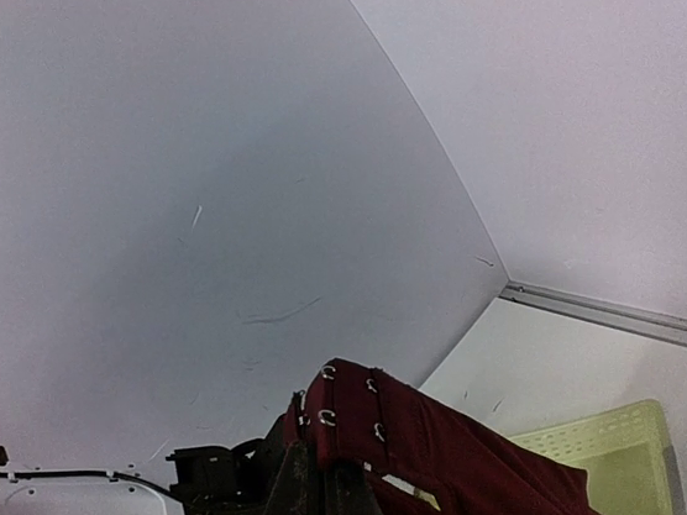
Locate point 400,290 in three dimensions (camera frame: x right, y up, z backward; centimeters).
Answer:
(9.1, -5.3, -66.8)

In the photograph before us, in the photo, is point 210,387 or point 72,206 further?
point 210,387

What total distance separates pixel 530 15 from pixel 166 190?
474 millimetres

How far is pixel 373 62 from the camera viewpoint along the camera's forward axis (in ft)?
1.962

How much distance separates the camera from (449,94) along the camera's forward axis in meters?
0.579

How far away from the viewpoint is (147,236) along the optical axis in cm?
47.9

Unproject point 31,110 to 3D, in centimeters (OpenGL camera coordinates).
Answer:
(-36.6, 17.2, -38.5)

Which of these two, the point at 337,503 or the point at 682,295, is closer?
the point at 337,503

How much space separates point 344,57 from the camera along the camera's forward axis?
0.573 m

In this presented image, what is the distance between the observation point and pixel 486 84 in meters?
0.513

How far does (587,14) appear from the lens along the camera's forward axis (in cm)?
33.4

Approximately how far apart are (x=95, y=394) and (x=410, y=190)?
1.785 feet

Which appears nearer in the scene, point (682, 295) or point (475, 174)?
point (682, 295)

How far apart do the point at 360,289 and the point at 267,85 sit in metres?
0.320

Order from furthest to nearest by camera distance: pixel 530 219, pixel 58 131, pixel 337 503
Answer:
pixel 530 219 > pixel 58 131 > pixel 337 503

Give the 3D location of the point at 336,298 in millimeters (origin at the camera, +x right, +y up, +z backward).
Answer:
(-10, -59, -614)

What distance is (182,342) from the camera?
51.6 cm

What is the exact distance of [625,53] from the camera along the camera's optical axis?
0.332 meters

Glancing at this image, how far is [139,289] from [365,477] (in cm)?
47.8

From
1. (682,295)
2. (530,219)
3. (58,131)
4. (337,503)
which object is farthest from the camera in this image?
(530,219)

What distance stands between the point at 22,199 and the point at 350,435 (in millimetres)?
499

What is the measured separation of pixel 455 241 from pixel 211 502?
0.557 m

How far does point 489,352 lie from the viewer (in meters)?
0.667
